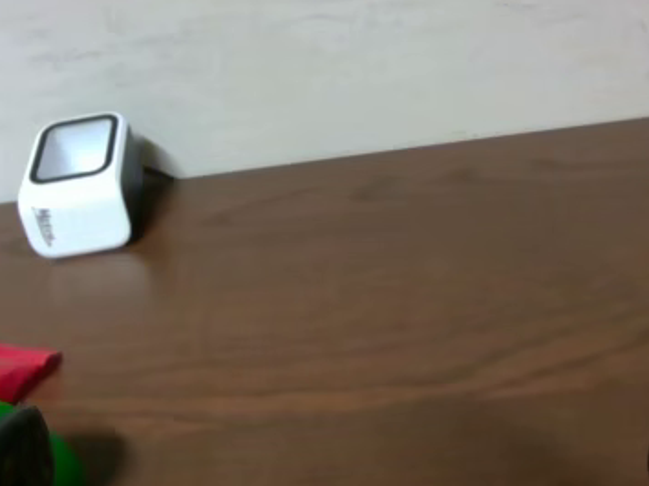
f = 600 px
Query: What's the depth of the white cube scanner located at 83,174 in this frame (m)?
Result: Maybe 0.493 m.
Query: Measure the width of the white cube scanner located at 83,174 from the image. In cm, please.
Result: 10.0 cm, roughly.
